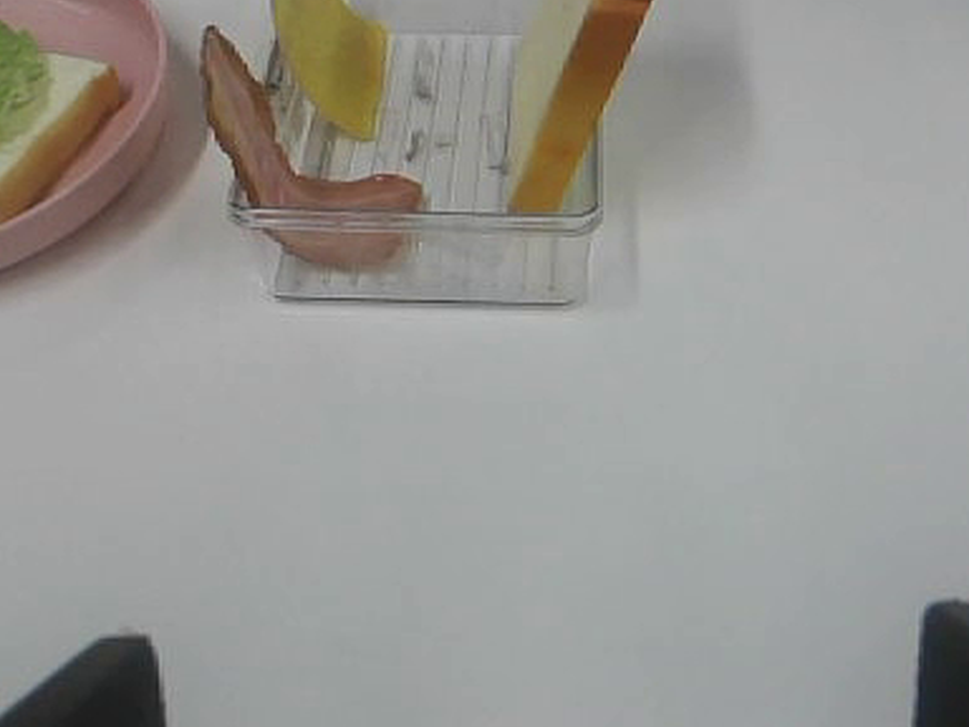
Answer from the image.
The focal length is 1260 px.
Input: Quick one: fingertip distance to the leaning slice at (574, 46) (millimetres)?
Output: Approx. 351 millimetres.
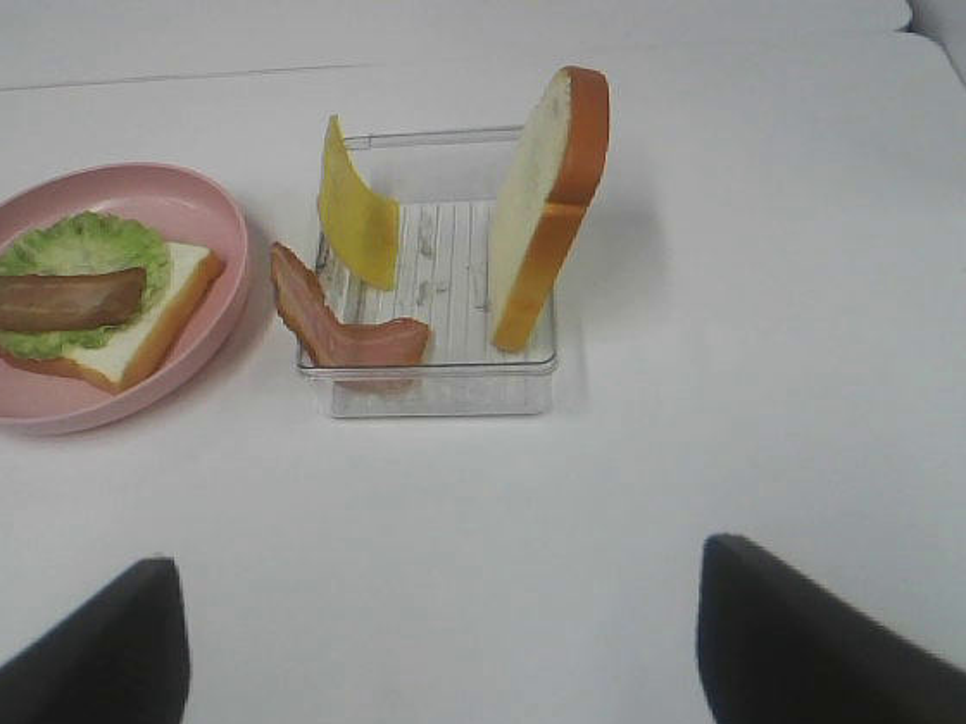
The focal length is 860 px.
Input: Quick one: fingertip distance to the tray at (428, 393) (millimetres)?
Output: Approx. 327 millimetres.
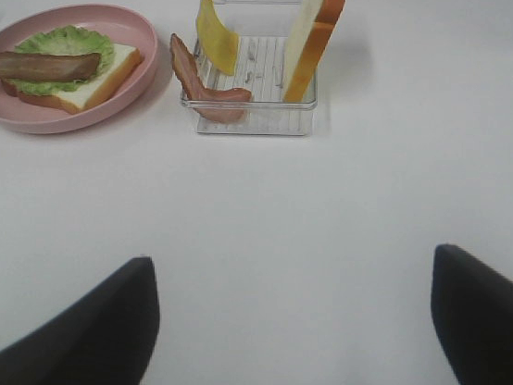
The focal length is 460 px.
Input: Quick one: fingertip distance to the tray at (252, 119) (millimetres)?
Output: Approx. 353 millimetres.
